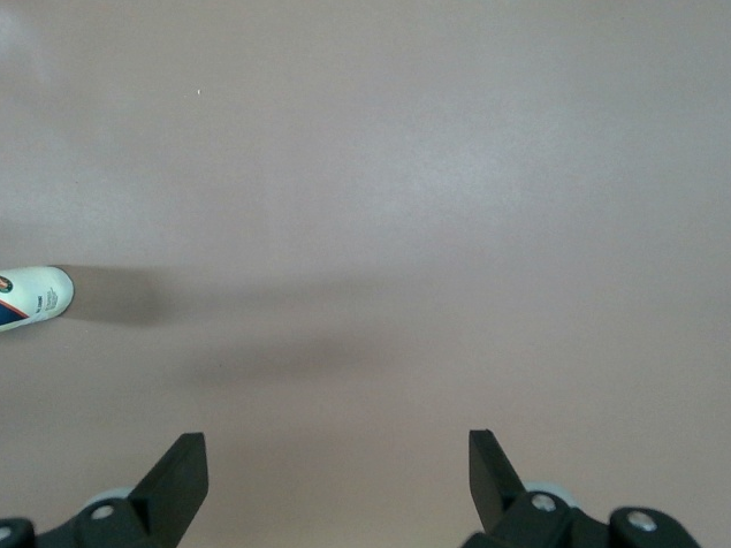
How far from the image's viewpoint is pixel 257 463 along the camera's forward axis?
2.109ft

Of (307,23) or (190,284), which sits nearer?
(307,23)

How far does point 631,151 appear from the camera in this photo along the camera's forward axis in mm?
572

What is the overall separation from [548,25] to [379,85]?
0.225 meters

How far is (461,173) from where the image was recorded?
0.584 m

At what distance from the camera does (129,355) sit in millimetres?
630

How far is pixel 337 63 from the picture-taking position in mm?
573

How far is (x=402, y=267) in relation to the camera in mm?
601

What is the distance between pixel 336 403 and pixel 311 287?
0.169 m

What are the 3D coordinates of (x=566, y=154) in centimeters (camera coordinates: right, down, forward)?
(26.2, -15.5, 57.6)

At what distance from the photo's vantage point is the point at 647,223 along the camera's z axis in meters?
0.582

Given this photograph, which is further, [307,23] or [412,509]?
[412,509]

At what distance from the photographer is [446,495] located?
2.092ft

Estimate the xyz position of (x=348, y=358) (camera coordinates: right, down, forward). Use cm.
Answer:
(-2.4, 11.8, 61.8)

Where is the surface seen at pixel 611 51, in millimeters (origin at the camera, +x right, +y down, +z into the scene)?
(312, -282, 559)

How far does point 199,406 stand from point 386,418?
26.7cm

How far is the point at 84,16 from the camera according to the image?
578 millimetres

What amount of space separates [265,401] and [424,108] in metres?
0.454

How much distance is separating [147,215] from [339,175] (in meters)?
0.267

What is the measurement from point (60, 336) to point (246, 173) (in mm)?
358
